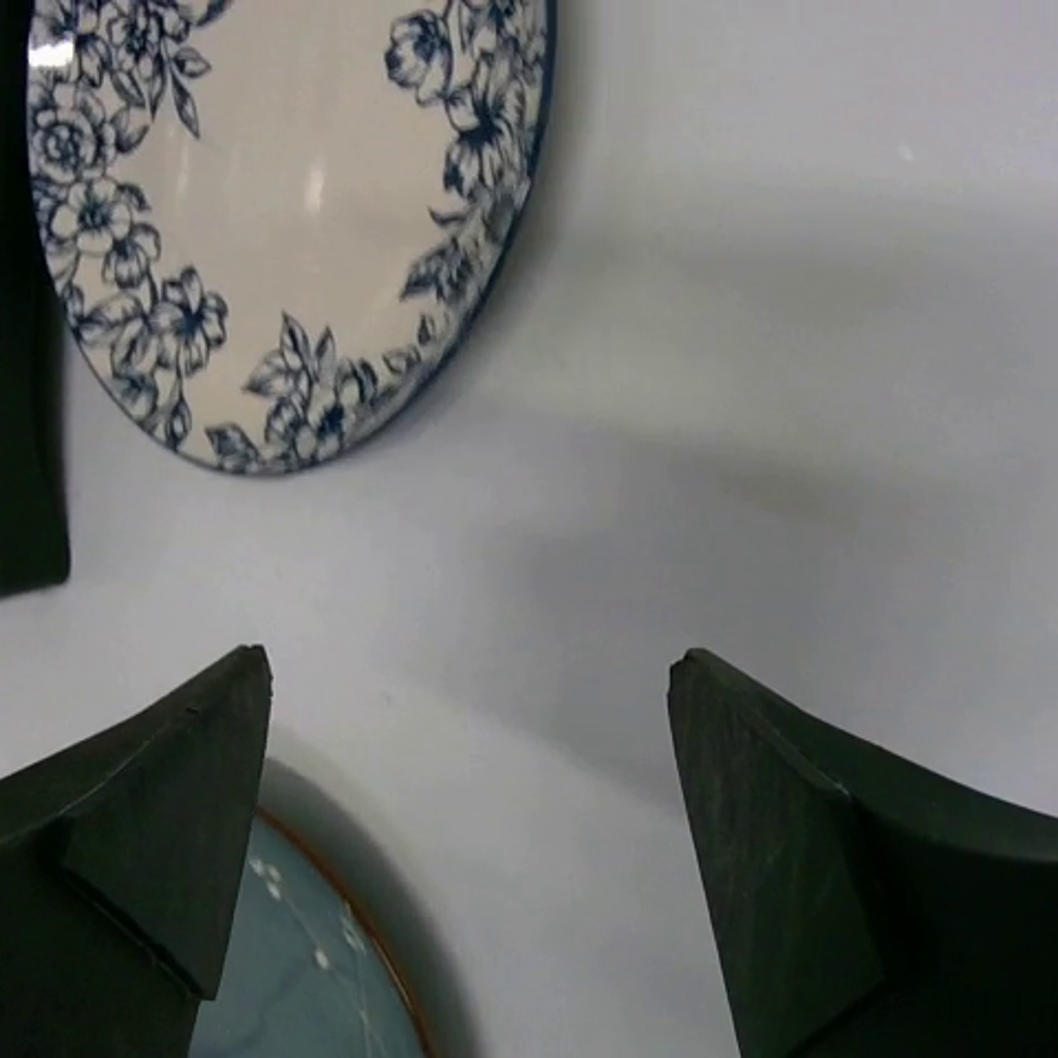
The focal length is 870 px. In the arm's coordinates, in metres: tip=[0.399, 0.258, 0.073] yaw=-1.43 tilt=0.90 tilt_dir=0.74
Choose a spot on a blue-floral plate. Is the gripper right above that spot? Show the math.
Blue-floral plate: pixel (309, 990)
Spot straight below the gripper: (674, 581)
Offset right in the image ≈ -0.132 m
Offset up in the image ≈ -0.165 m
Image right, in the arm's axes = (cos(yaw), sin(yaw)) = (cos(-1.43), sin(-1.43)) = (0.140, -0.990)
Image up, in the arm's axes = (-sin(yaw), cos(yaw)) = (0.990, 0.140)
Move = offset right × image right + offset up × image up = -0.132 × (0.140, -0.990) + (-0.165) × (0.990, 0.140) = (-0.182, 0.108) m
Target = tip + move = (0.399, 0.258) + (-0.182, 0.108) = (0.217, 0.366) m
Distance to move = √((-0.182)² + 0.108²) = 0.212 m
Lined up (within 0.02 m)? 0.212 ≥ 0.02, so no
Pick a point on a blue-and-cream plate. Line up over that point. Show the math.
Blue-and-cream plate: pixel (281, 186)
Spot straight below the gripper: (674, 581)
Offset right in the image ≈ -0.126 m
Offset up in the image ≈ 0.112 m
Image right, in the arm's axes = (cos(yaw), sin(yaw)) = (cos(-1.43), sin(-1.43)) = (0.140, -0.990)
Image up, in the arm's axes = (-sin(yaw), cos(yaw)) = (0.990, 0.140)
Move = offset right × image right + offset up × image up = -0.126 × (0.140, -0.990) + 0.112 × (0.990, 0.140) = (0.093, 0.140) m
Target = tip + move = (0.399, 0.258) + (0.093, 0.140) = (0.492, 0.398) m
Distance to move = √(0.093² + 0.140²) = 0.168 m
Already lined up (within 0.02 m)? 0.168 ≥ 0.02, so no
